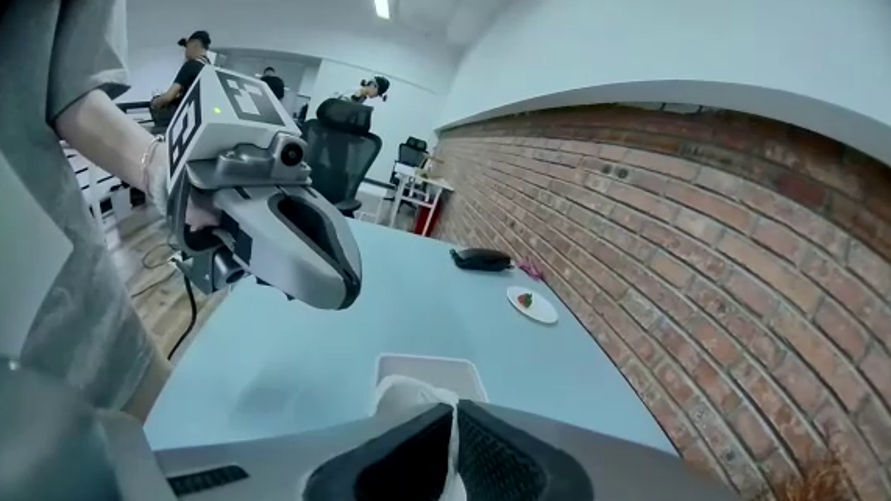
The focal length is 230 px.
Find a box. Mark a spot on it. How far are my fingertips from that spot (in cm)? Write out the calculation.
Where the fingertips would meet: at (443, 396), depth ≈ 10.7 cm
Box: at (422, 367), depth ≈ 26.4 cm
Ahead = object depth - fingertip depth = 26.4 - 10.7 = 15.7 cm
Right of the fingertips ≈ -3.5 cm
Down from the fingertips ≈ 4.2 cm
Total distance = sqrt(ahead^2 + right^2 + down^2) = sqrt(15.7^2 + (-3.5)^2 + 4.2^2) = 16.6 cm
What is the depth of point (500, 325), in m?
0.497
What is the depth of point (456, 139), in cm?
262.2
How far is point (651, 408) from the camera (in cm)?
40.3
